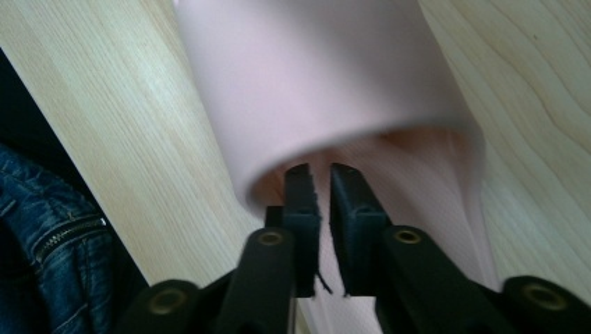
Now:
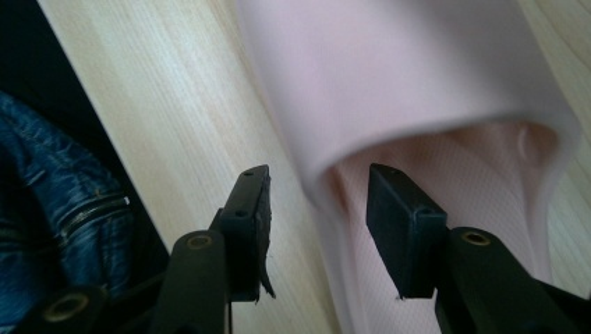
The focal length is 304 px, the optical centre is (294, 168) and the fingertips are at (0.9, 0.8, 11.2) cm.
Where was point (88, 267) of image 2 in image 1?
[66, 289]
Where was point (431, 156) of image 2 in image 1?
[377, 157]
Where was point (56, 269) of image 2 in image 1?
[34, 295]
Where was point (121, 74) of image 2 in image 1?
[83, 107]
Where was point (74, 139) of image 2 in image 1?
[44, 168]
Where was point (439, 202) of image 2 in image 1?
[384, 199]
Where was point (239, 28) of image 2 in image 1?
[189, 59]
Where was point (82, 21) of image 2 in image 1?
[43, 61]
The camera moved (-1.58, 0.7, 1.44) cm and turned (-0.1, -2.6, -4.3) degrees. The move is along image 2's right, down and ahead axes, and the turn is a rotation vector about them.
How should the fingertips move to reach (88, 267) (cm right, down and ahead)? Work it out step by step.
In image 1: (66, 289)
Lens distortion: small
Without the rotation = (66, 289) rotated by (0.1, 2.6, 4.3) degrees = (79, 268)
Shift in x = 79 - 88 = -9 px, too small to triangulate
Estimated depth: about 21.8 cm
Right of the camera: about -15.0 cm
Down from the camera: about 7.3 cm
From the fingertips = (right, down, depth) - fingertips = (-15.0, 7.3, 21.8) - (0.9, 0.8, 11.2) = (-15.9, 6.5, 10.6) cm
Is that point where the fingertips would close? no
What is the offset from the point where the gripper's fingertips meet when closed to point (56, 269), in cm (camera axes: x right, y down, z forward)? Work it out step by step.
In image 1: (34, 295)
Lens distortion: small
Without the rotation = (34, 295) rotated by (0.1, 2.6, 4.3) degrees = (49, 271)
Shift in x = 49 - 56 = -7 px, too small to triangulate
Estimated depth: about 21.2 cm
Right of the camera: about -16.8 cm
Down from the camera: about 7.2 cm
From the fingertips = (right, down, depth) - fingertips = (-16.8, 7.2, 21.2) - (0.9, 0.8, 11.2) = (-17.7, 6.4, 10.0) cm
Is that point where the fingertips would close? no
